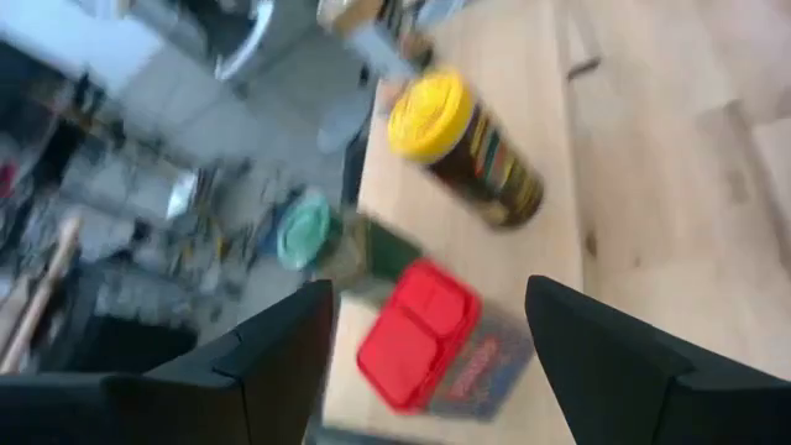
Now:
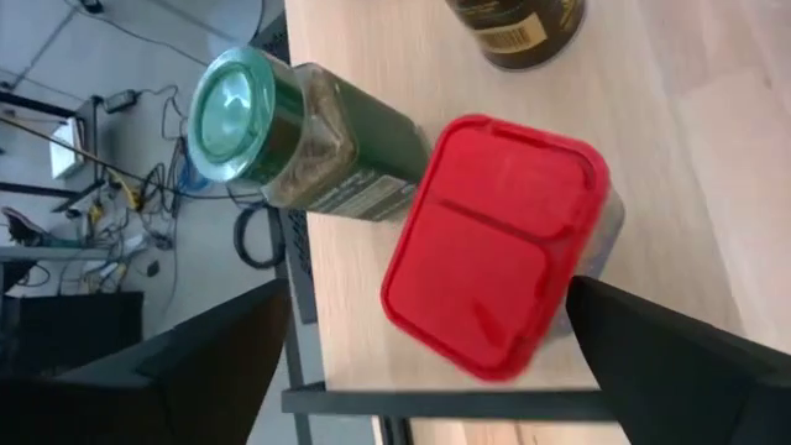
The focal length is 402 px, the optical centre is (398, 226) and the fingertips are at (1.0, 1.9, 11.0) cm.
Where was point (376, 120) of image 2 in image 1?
[391, 247]
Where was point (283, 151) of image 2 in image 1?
[326, 257]
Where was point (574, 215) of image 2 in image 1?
[455, 328]
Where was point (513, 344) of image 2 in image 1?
[412, 392]
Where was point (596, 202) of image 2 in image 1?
[469, 323]
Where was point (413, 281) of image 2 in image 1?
[374, 349]
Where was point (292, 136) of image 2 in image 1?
[333, 249]
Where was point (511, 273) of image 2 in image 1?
[420, 353]
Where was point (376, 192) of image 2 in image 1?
[384, 290]
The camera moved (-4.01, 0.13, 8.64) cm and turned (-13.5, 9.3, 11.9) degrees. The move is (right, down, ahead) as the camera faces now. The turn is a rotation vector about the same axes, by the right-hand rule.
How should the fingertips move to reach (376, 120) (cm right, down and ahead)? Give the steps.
In image 1: (391, 247)
Lens distortion: small
Corrected for the turn = (391, 247) rotated by (13.5, -9.3, -11.9) degrees = (319, 159)
Parallax in x = 319 - 376 = -57 px
Pixels from centre = 319 - 398 = -79 px
Depth = (focal length * move right - pixels from centre * move ahead) / parallax = (402 * (-4.01) - (-79) * 8.64) / (-57) = (-1612.02 - (-682.56)) / (-57) = -929.46 / (-57) = 16.3 cm
Right of the camera = (x - centre x) * depth / focal length = (376 - 398) * 16.3 / 402 = -0.9 cm
Down from the camera = (y - centre y) * depth / focal length = (120 - 226) * 16.3 / 402 = -4.3 cm
From the fingertips = (right, down, depth) - fingertips = (-0.9, -4.3, 16.3) - (1.0, 1.9, 11.0) = (-1.9, -6.2, 5.3) cm
If I closed now, would that point be between the fingertips? no
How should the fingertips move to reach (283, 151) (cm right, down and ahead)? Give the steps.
In image 1: (326, 257)
Lens distortion: small
Corrected for the turn = (326, 257) rotated by (13.5, -9.3, -11.9) degrees = (254, 184)
Parallax in y = 184 - 151 = 33 px
Pixels from centre = 184 - 226 = -42 px
Depth = (focal length * move down - pixels from centre * move ahead) / parallax = (402 * 0.13 - (-42) * 8.64) / 33 = (52.26 - (-362.88)) / 33 = 415.14 / 33 = 12.6 cm
Right of the camera = (x - centre x) * depth / focal length = (283 - 398) * 12.6 / 402 = -3.6 cm
Down from the camera = (y - centre y) * depth / focal length = (151 - 226) * 12.6 / 402 = -2.4 cm
From the fingertips = (right, down, depth) - fingertips = (-3.6, -2.4, 12.6) - (1.0, 1.9, 11.0) = (-4.6, -4.3, 1.6) cm
If I closed now, would that point be between the fingertips? no
